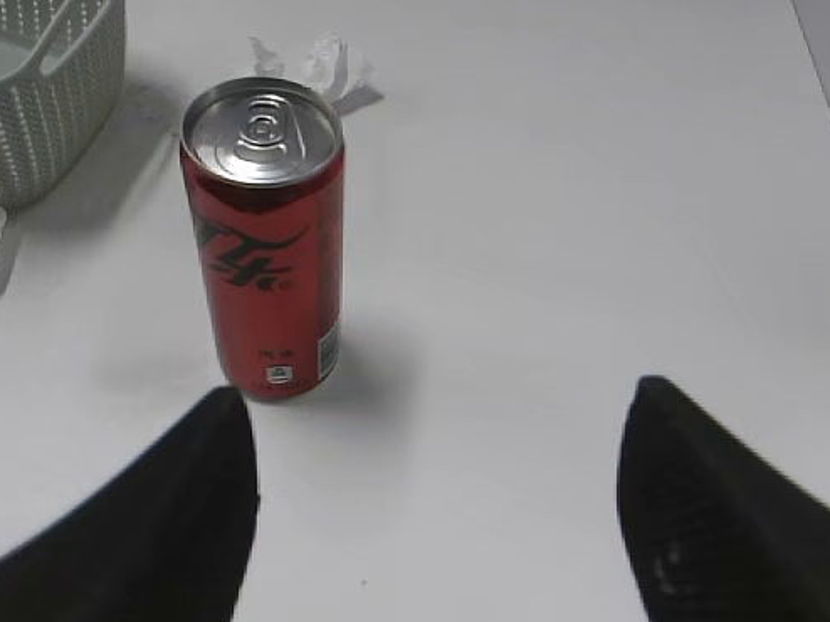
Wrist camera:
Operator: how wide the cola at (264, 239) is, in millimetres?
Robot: 53 millimetres
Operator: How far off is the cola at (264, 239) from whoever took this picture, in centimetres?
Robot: 29.0 centimetres
